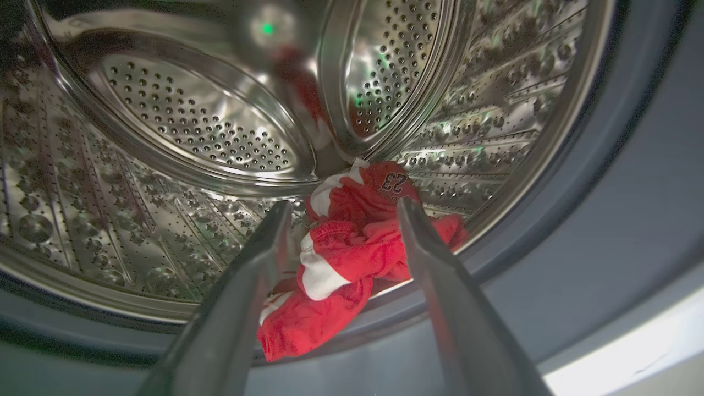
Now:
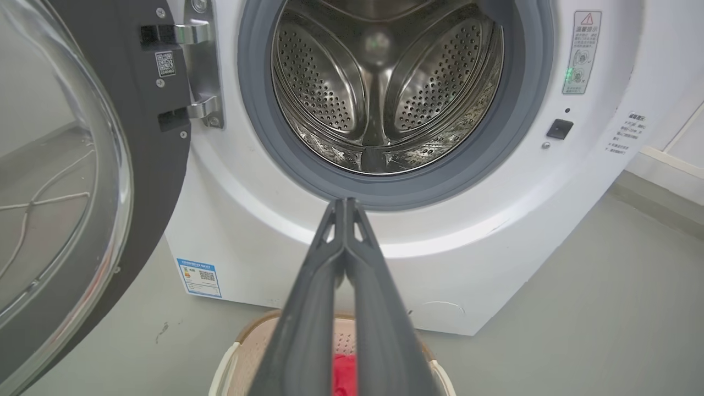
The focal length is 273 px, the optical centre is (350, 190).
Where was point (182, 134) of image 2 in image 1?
out of view
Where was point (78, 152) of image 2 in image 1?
out of view
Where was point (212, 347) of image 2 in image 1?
out of view
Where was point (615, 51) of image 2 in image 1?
out of view
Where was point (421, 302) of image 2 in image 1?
out of view
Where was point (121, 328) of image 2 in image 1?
out of view
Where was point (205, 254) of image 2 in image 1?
out of view
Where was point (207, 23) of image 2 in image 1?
out of view
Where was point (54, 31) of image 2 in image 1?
out of view
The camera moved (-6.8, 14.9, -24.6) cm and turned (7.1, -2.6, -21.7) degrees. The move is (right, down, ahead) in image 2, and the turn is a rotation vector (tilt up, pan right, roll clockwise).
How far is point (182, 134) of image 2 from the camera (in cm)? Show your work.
Match in image 1: out of view, so can't triangulate
Depth ≈ 28.8 cm
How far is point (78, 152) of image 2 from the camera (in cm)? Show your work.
Match in image 1: out of view, so can't triangulate
Depth ≈ 20.3 cm
